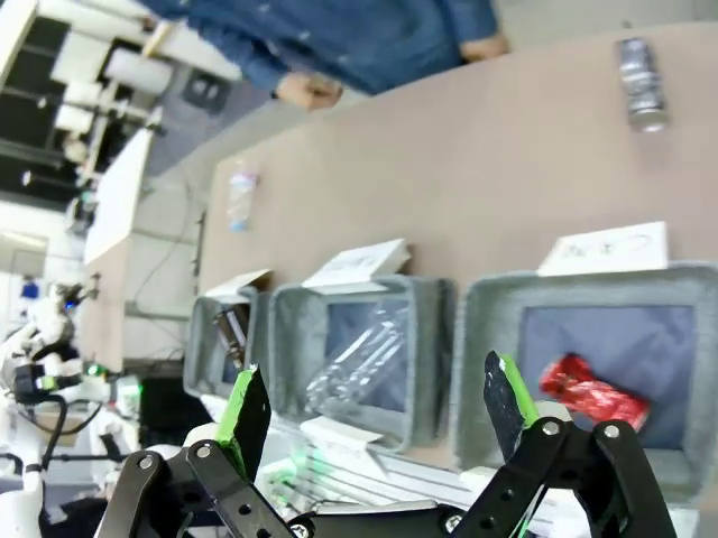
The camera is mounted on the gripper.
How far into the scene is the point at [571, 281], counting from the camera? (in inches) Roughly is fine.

Roughly 17 inches.

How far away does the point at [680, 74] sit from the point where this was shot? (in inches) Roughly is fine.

Roughly 14 inches.

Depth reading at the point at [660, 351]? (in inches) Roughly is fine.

Roughly 14 inches.

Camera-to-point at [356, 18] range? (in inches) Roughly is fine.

Roughly 22 inches.

